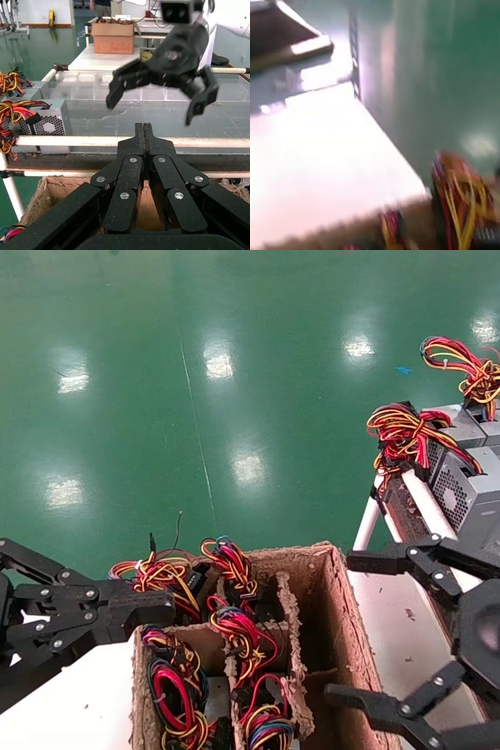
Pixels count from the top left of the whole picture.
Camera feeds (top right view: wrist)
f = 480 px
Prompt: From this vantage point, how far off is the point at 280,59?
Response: I'd estimate 154.2 cm.

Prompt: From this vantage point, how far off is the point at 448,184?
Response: I'd estimate 43.7 cm.

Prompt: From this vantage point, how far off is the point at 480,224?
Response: I'd estimate 40.9 cm.

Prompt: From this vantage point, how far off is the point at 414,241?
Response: I'd estimate 43.7 cm.

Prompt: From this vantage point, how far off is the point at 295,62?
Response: I'd estimate 157.4 cm.

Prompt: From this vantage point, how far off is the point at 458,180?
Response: I'd estimate 43.8 cm.

